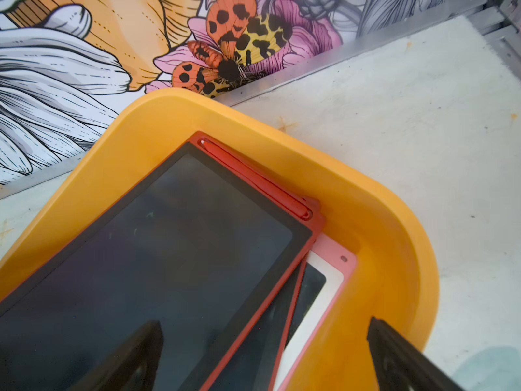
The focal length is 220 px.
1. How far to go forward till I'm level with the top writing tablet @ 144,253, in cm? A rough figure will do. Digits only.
6
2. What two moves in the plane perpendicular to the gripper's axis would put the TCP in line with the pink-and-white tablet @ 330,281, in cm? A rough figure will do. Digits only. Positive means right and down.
5, 3
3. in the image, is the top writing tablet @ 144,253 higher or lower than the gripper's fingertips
higher
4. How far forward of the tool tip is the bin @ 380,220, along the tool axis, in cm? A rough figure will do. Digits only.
5
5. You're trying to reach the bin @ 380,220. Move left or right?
right
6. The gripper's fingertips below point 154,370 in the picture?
no
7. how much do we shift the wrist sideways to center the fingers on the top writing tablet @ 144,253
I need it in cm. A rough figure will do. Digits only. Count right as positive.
-9
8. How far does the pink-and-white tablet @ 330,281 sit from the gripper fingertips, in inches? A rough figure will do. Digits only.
3
